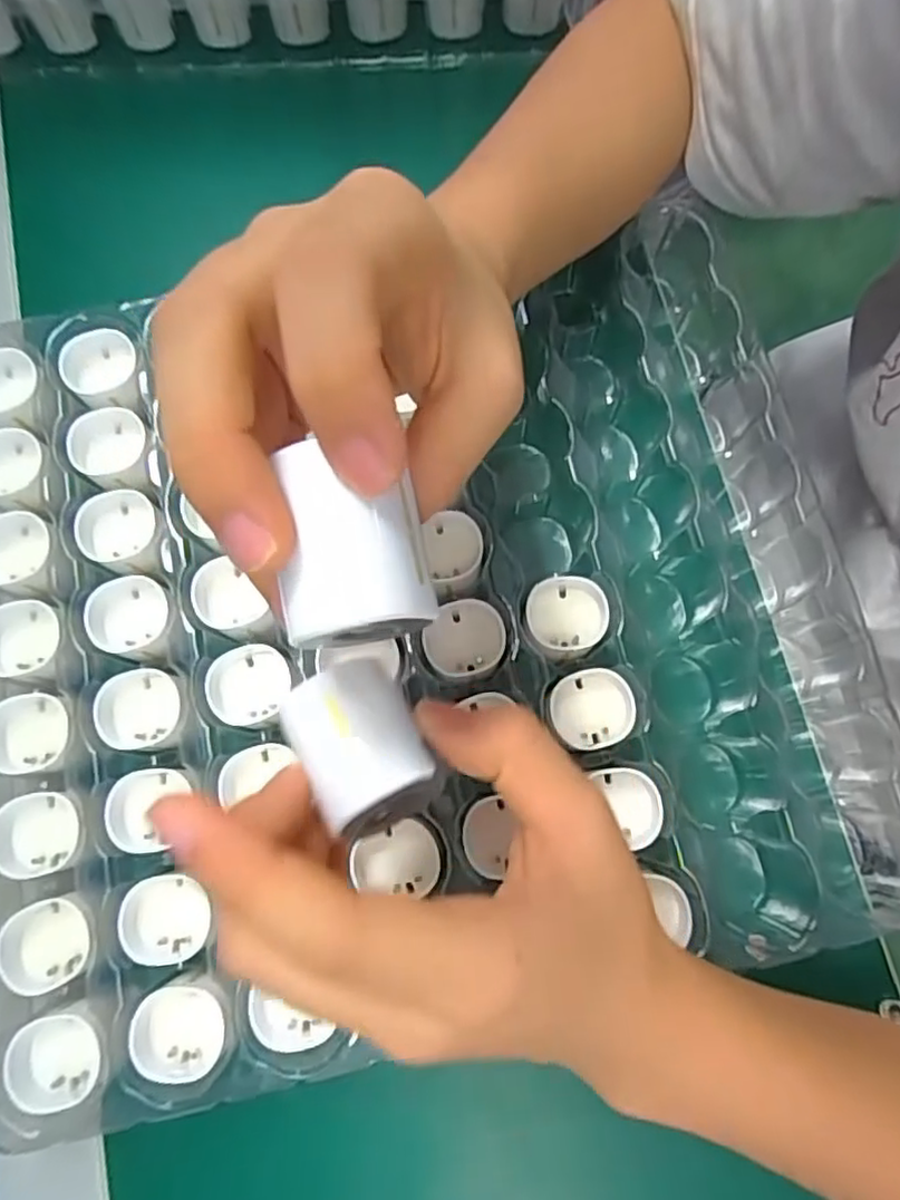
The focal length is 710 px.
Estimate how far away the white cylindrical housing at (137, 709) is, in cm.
26.7
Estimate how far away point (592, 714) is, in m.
0.260
